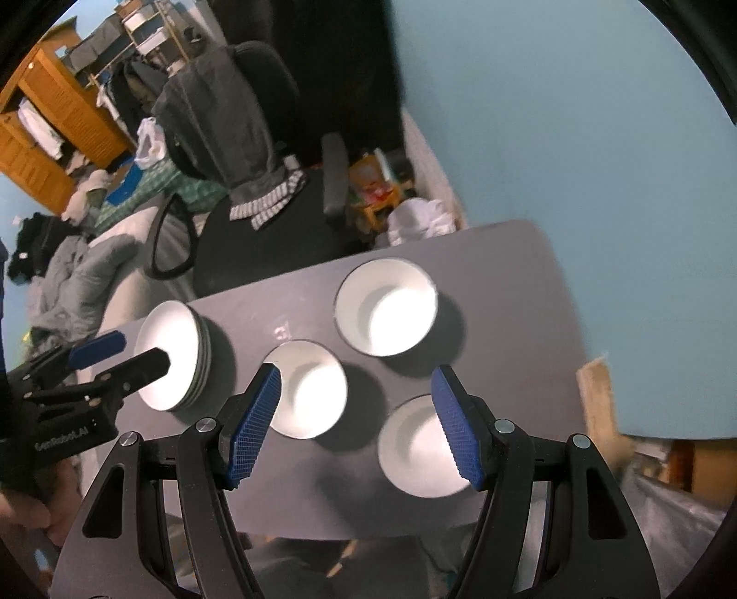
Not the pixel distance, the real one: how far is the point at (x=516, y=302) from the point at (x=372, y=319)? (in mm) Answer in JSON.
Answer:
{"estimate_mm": 187}
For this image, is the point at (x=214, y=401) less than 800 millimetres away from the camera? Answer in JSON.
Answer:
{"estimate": true}
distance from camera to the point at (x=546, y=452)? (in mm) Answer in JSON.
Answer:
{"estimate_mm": 66}
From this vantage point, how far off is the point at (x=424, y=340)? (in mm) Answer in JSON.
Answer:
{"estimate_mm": 334}
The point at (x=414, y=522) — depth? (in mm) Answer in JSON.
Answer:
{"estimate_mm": 261}
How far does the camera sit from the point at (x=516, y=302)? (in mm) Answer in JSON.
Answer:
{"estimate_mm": 323}
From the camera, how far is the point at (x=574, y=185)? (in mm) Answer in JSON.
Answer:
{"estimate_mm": 235}
